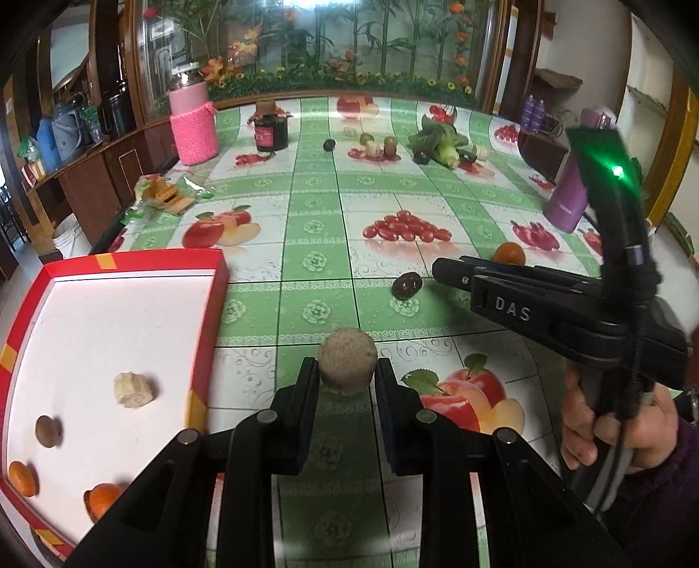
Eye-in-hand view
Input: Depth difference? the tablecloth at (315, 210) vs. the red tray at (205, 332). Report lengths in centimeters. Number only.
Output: 12.6
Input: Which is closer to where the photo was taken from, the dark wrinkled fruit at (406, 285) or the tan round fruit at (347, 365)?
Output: tan round fruit
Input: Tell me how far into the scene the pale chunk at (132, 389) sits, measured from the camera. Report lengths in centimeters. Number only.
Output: 11.5
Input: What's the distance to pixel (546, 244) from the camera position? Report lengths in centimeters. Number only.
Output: 28.4
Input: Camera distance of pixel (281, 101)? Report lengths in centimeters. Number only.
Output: 45.6
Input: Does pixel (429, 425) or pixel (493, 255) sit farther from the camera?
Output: pixel (493, 255)
